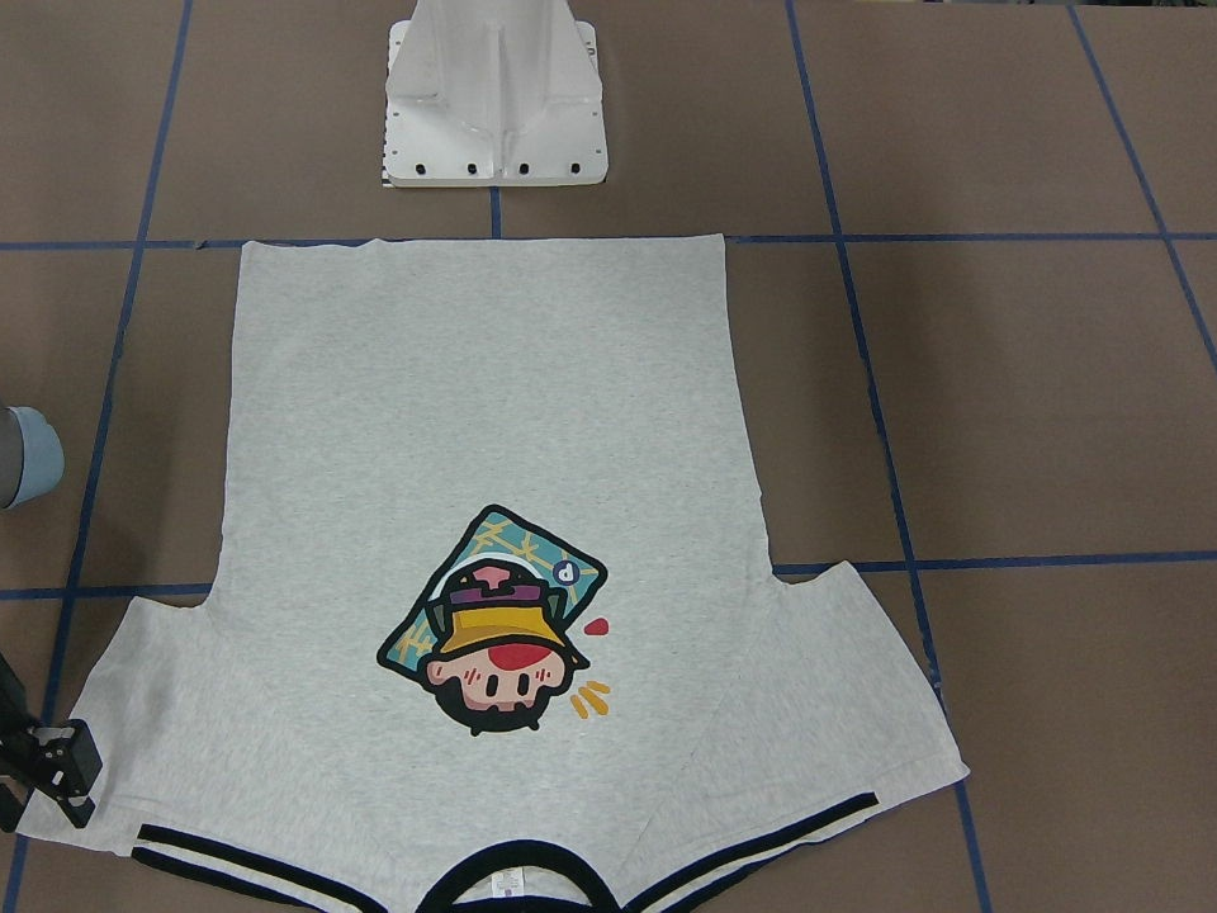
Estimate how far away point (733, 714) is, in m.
0.787
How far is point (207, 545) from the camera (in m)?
0.838
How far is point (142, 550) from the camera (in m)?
0.831
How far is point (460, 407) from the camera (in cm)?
90.5
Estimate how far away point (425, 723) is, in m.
0.775
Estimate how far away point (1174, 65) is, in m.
1.191
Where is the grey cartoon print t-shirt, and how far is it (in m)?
(495, 613), 0.816 m
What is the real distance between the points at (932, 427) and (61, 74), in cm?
110.6
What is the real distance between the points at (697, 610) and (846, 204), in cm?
54.7
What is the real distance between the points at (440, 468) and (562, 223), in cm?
33.9
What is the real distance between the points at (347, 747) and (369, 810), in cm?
5.6
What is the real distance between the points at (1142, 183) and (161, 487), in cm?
118.5
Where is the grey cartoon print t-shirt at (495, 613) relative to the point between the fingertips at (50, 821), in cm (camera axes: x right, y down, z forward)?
35.4, -15.1, 10.4
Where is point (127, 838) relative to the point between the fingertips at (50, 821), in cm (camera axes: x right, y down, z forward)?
5.9, 1.8, 0.9
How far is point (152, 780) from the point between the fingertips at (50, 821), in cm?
7.8
